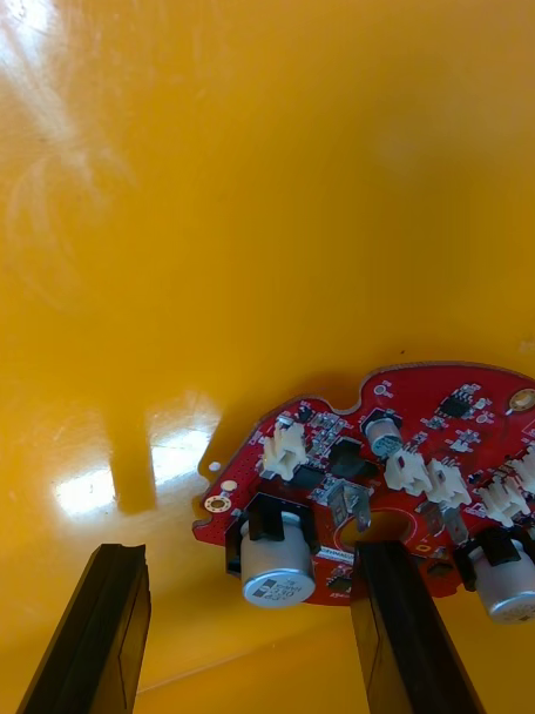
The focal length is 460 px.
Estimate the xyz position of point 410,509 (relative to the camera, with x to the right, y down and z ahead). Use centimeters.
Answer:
(3.5, 3.7, 11.4)

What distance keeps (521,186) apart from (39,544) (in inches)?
5.31

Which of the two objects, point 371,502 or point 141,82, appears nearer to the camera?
point 141,82

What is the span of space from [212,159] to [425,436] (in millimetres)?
70

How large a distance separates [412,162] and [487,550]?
9.7 centimetres

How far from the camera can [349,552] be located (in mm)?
124

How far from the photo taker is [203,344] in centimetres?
9.5

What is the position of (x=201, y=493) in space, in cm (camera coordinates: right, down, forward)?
(-1.6, 3.3, 11.3)

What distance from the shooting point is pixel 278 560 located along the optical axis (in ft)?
0.320

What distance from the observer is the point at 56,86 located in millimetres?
70

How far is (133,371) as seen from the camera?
9.5 centimetres

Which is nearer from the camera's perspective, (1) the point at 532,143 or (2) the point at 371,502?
(1) the point at 532,143

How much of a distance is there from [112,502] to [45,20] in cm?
9.6

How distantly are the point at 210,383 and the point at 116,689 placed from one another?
0.186ft

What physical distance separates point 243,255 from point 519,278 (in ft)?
0.198

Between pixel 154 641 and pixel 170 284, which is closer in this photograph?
pixel 170 284

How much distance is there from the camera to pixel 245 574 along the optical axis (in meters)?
0.099

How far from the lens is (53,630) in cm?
12.8

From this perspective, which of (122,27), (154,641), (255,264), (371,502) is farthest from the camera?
(154,641)

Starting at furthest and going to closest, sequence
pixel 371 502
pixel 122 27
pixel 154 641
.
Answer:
pixel 154 641, pixel 371 502, pixel 122 27

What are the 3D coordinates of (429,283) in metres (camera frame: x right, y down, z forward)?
(0.034, -0.015, 0.097)

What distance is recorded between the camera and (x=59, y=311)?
8.7 cm

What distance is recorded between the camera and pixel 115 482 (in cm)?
10.8
